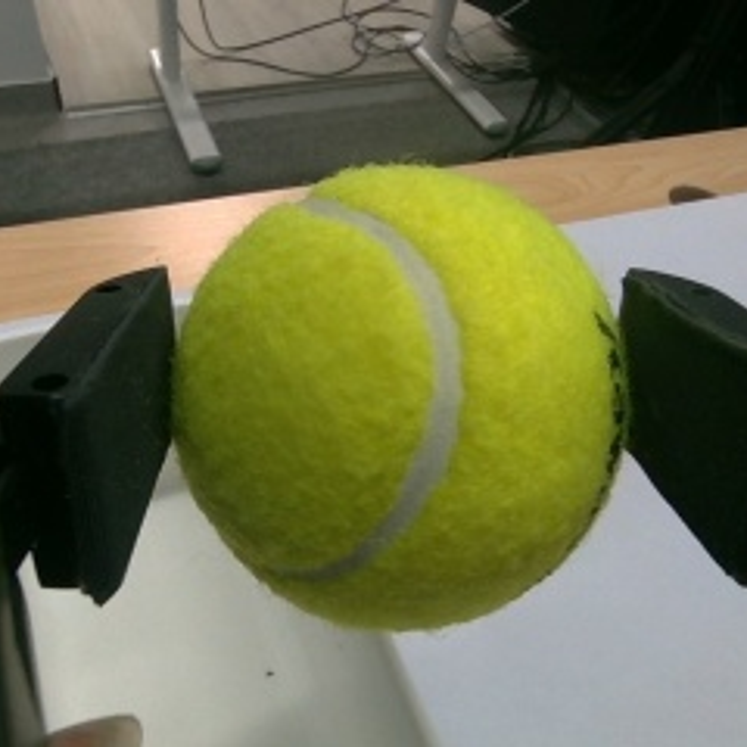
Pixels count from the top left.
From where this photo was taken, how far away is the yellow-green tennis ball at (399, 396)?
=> Its depth is about 0.080 m.
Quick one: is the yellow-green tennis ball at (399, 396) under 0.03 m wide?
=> nope
